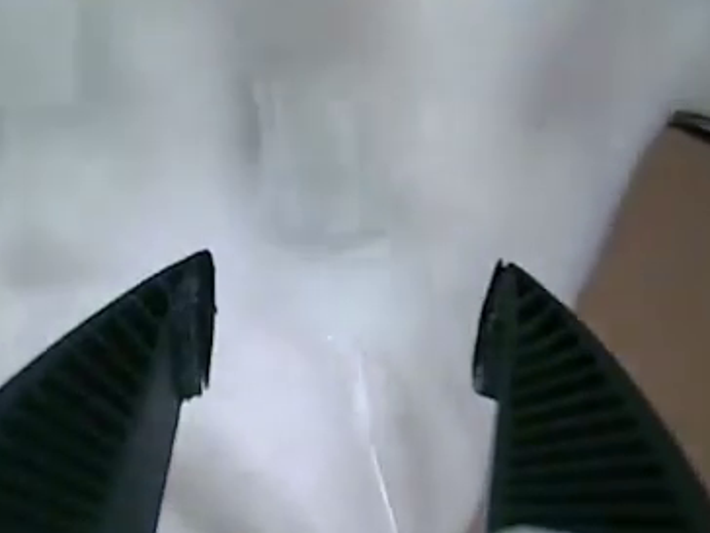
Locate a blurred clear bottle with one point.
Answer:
(307, 168)

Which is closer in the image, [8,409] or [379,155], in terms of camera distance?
[8,409]

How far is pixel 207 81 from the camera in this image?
0.493 ft

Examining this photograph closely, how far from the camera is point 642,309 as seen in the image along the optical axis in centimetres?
17.5

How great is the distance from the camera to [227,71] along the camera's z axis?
0.150m

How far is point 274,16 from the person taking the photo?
148 mm

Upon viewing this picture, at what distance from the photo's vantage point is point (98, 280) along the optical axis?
159 mm

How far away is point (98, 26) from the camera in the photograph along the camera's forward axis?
144 mm

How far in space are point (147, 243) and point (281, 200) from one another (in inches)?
1.02

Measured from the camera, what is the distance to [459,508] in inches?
7.80

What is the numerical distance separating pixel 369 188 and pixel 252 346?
38 millimetres

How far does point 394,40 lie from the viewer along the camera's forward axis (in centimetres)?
15.5

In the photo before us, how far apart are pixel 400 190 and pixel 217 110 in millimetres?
38

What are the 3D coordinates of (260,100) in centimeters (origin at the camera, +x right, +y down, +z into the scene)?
(-1.7, -2.9, 15.3)

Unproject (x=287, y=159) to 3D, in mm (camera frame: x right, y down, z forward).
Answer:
(-12, -19, 157)

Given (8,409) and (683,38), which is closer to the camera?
(8,409)

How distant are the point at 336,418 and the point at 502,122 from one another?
0.222 feet
